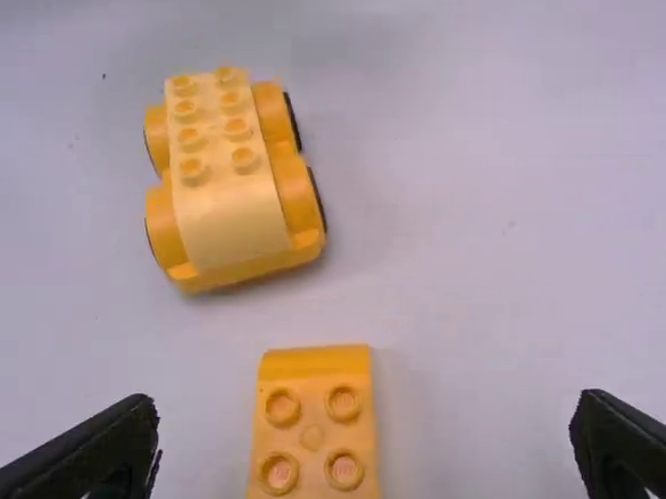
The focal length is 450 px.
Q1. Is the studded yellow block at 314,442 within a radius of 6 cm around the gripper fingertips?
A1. yes

